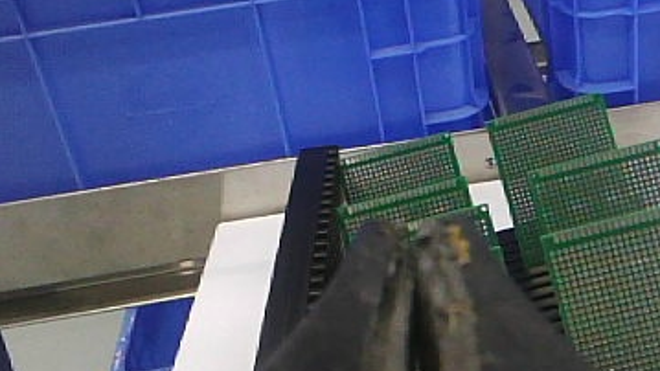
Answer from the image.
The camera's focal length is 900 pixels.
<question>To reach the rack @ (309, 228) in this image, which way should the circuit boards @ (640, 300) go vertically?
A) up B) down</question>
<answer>A</answer>
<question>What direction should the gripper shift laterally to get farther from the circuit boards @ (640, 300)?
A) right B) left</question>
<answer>B</answer>
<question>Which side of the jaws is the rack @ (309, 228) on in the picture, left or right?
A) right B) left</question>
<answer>B</answer>
